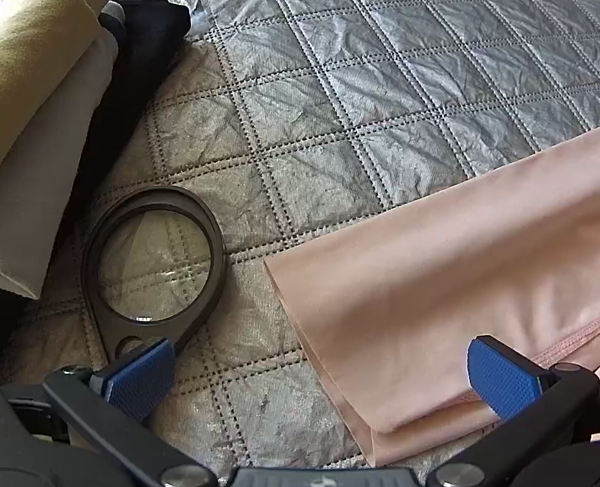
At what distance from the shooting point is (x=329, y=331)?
0.19m

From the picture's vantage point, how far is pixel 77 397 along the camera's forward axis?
0.275 feet

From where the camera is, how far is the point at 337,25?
276 millimetres

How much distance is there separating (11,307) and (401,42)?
264 millimetres

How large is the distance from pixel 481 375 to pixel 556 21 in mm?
310

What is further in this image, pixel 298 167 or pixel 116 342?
pixel 298 167

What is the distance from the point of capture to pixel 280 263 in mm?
205

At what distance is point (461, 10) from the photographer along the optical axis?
11.42 inches

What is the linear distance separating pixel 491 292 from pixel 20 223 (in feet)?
0.64

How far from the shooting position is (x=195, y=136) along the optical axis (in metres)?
0.24

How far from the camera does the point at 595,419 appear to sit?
8.5 cm

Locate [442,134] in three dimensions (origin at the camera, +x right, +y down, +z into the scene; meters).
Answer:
(0.077, -0.059, 0.241)

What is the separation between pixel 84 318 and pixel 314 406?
110 mm

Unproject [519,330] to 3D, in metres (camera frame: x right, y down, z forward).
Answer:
(0.094, 0.038, 0.183)

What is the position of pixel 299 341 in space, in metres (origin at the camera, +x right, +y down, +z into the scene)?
(-0.001, 0.041, 0.195)

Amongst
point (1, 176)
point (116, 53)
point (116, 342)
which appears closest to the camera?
point (1, 176)

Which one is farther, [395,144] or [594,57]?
[594,57]

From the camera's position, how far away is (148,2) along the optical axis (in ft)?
0.82

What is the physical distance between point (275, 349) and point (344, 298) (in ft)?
0.12

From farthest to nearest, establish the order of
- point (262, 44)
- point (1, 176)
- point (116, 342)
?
point (262, 44)
point (116, 342)
point (1, 176)

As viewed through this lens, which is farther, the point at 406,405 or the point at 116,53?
the point at 116,53

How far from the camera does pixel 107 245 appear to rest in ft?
0.68

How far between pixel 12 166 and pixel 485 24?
303 millimetres
